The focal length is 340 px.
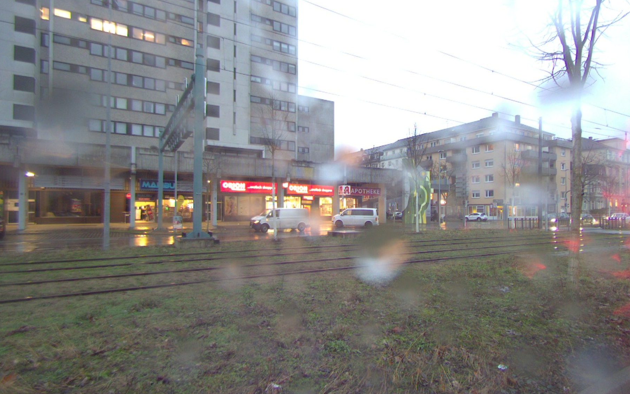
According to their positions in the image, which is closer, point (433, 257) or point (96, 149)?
point (433, 257)

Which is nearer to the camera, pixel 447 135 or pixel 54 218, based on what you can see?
pixel 54 218

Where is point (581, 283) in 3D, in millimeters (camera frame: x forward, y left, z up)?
(6418, -5098, -1575)

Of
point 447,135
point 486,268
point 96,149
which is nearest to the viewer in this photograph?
point 486,268

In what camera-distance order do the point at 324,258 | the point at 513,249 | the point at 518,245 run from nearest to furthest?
the point at 324,258, the point at 513,249, the point at 518,245

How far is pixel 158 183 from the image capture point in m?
26.6

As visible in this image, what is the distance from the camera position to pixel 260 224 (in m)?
28.3

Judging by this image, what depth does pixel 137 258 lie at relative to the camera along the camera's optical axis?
30.4 ft

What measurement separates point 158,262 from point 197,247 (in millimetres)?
2980

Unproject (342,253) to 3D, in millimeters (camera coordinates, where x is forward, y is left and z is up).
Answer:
(10427, -832, -1655)

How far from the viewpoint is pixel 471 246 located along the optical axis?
12.2 meters

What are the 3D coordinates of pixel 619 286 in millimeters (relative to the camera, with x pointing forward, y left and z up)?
(6010, -5457, -1538)

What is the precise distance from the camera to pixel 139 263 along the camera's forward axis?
27.9ft

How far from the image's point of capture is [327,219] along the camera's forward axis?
42294 mm

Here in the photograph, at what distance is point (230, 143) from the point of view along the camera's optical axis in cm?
3987

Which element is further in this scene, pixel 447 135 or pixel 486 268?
pixel 447 135

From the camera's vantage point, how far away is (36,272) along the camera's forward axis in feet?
23.7

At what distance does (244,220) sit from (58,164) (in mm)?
17563

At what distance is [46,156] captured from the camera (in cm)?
2671

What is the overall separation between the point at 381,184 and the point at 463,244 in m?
31.7

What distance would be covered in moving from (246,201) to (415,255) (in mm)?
33495

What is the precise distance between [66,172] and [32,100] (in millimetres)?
12183

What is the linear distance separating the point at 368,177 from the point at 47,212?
110 feet
